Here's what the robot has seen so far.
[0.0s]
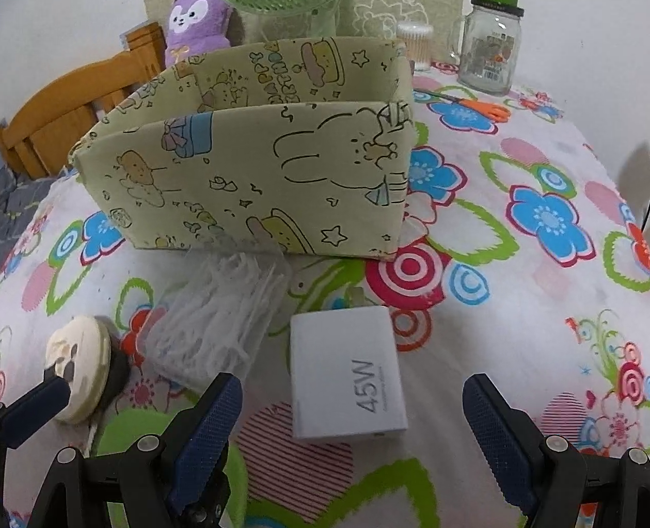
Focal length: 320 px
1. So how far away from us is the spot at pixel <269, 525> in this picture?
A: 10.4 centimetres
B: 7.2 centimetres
A
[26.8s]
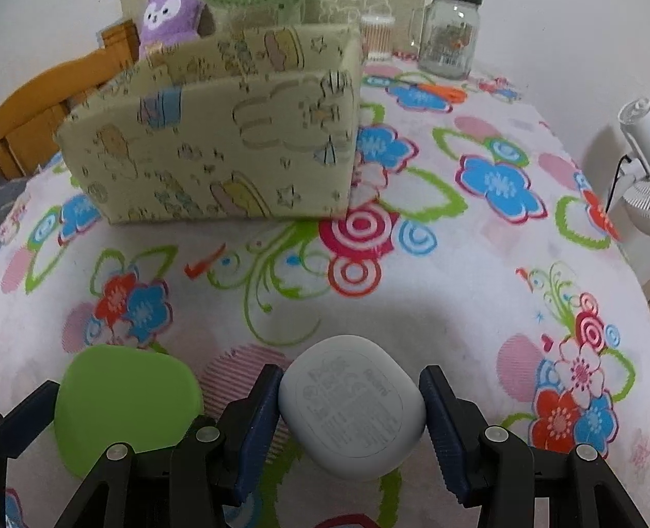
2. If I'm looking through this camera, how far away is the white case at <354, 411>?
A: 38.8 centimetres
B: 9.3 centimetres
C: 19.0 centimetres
B
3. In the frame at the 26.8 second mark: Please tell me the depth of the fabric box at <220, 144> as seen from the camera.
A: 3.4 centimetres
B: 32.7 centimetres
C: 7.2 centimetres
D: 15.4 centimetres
D
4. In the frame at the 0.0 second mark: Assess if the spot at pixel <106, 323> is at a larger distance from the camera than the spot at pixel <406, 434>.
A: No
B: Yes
B
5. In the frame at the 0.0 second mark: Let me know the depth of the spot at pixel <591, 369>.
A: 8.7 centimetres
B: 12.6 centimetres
B
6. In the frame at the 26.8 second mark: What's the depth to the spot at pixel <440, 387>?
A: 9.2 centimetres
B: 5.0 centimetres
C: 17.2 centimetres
A
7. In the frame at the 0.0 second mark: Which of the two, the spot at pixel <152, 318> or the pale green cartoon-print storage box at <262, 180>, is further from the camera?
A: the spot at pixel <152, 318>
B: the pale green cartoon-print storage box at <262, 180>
A
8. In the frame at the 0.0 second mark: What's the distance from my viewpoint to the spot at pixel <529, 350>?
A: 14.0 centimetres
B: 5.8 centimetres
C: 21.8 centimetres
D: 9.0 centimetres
A
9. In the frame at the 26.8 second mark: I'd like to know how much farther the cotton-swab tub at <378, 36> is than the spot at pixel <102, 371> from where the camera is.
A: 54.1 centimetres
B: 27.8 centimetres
B
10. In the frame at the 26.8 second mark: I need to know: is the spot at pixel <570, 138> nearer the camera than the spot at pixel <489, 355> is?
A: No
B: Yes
A
